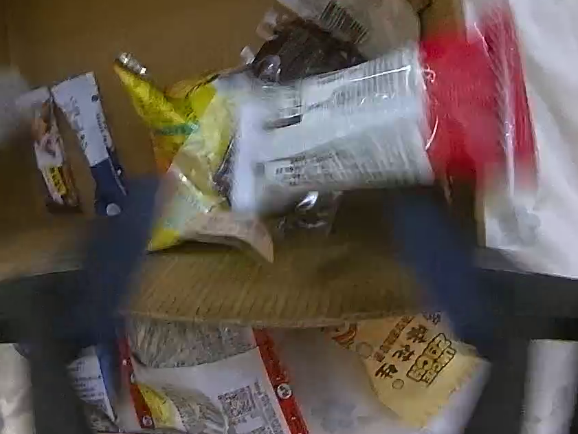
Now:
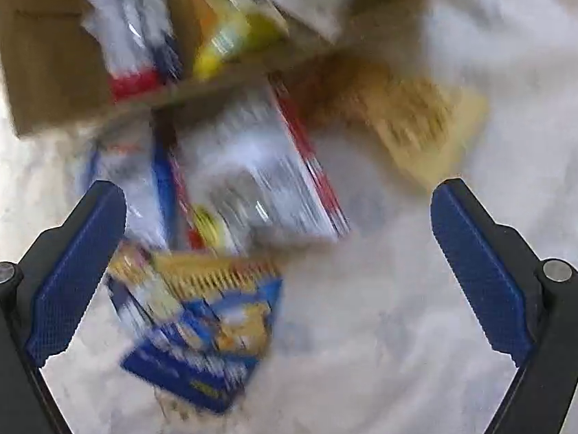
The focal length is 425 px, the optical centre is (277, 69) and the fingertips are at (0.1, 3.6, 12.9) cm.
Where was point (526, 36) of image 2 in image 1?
[558, 258]
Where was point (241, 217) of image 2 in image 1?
[195, 411]
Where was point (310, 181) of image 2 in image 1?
[279, 408]
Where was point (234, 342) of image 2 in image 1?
out of view
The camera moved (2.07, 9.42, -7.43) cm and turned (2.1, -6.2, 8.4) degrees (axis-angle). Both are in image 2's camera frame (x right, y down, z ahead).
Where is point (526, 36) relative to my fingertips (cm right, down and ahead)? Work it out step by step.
In image 1: (558, 258)
Lens distortion: too large to triangulate
Depth by eye ≈ 21.1 cm
Right of the camera ≈ 14.2 cm
Down from the camera ≈ -1.9 cm
Offset = (right, down, depth) - fingertips = (14.2, -1.9, 21.1) - (0.1, 3.6, 12.9) = (14.1, -5.5, 8.2) cm
If I closed now, would that point be between the fingertips? no
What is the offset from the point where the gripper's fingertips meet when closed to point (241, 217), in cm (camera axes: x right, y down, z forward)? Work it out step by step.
In image 1: (195, 411)
Lens distortion: too large to triangulate
Depth by eye ≈ 21.8 cm
Right of the camera ≈ -1.9 cm
Down from the camera ≈ 8.0 cm
Offset = (right, down, depth) - fingertips = (-1.9, 8.0, 21.8) - (0.1, 3.6, 12.9) = (-2.0, 4.4, 8.9) cm
If I closed now, would that point be between the fingertips? no
